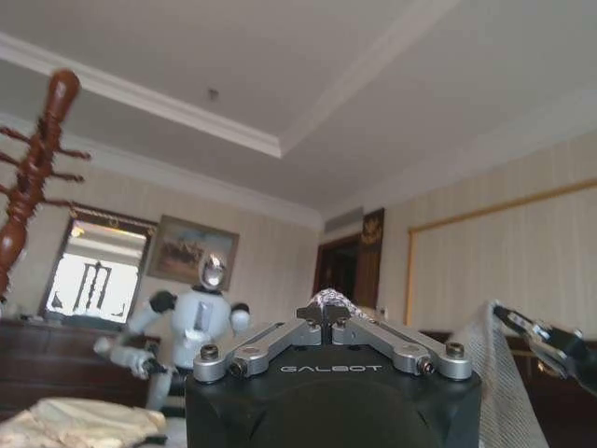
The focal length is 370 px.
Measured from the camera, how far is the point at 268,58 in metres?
2.25

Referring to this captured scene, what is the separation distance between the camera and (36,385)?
2565 mm

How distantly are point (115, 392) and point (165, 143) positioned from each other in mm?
2071

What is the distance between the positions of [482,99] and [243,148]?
1.85 m

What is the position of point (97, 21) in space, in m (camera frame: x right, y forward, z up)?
(-1.198, 2.150, 1.223)

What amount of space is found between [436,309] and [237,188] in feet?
7.91

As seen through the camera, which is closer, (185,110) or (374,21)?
(374,21)

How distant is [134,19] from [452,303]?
261.0cm

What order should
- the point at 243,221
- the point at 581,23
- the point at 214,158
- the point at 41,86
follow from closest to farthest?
the point at 581,23 < the point at 41,86 < the point at 214,158 < the point at 243,221

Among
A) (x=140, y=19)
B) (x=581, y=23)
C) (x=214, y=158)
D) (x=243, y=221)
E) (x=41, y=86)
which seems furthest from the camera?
(x=243, y=221)

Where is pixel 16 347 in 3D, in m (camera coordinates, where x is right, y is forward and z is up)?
(-1.997, 2.561, -0.837)

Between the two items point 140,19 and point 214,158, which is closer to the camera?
point 140,19

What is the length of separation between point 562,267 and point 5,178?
4.08 m

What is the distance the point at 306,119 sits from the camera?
277.1cm

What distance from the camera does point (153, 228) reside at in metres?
3.50

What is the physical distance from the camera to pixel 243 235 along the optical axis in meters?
3.96

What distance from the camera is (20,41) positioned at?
7.869 ft

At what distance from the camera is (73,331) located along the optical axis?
8.961 ft

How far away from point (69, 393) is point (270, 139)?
97.76 inches

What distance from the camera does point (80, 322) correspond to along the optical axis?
2.96 metres

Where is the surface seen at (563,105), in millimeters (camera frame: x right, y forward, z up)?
(1493, 2059, 701)

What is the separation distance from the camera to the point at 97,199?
132.59 inches

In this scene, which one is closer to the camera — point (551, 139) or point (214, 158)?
point (551, 139)
